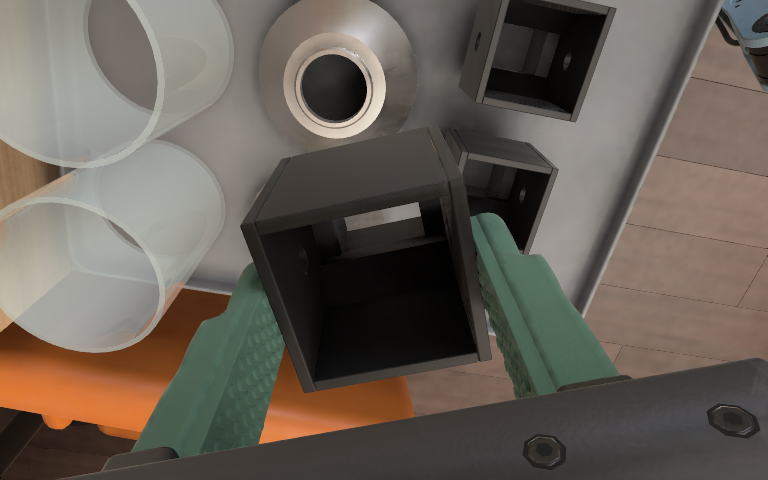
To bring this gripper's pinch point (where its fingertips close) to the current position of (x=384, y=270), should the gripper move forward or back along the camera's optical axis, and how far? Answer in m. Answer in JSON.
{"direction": "forward", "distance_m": 0.031}

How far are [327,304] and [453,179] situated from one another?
84mm

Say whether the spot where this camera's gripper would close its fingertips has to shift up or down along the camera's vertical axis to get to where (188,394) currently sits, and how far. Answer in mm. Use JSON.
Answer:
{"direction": "down", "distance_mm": 24}

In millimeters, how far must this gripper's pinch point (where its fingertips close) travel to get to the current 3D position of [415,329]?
26

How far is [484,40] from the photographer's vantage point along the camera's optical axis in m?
0.264

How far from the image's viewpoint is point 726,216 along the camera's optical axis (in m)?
1.225

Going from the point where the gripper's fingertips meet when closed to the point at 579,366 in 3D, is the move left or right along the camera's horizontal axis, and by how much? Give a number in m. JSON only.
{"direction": "right", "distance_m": 0.036}

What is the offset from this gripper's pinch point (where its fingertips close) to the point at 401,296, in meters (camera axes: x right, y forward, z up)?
(0.009, 0.026, -0.013)

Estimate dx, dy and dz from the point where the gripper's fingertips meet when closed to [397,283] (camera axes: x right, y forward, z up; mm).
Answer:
(8, 29, -9)

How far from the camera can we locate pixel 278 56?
0.306 metres

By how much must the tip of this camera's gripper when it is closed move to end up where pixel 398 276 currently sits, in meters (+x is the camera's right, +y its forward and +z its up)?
(0.008, 0.030, -0.006)

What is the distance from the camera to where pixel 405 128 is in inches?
14.02

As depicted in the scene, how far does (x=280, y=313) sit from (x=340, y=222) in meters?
0.077

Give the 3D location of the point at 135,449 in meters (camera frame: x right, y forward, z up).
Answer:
(-0.045, 0.089, -0.038)

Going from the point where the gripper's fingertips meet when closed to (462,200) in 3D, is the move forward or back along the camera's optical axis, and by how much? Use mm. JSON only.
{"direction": "back", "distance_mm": 31}

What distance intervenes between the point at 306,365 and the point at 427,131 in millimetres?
87

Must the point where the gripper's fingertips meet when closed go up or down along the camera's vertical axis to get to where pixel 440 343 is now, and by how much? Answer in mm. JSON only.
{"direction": "down", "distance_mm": 24}

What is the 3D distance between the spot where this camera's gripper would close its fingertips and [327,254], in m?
0.044

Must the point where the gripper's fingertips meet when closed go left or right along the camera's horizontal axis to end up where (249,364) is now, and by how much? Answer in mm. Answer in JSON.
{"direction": "left", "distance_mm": 29}

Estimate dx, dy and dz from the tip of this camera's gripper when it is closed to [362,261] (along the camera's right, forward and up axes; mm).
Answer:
(-6, 34, -1)
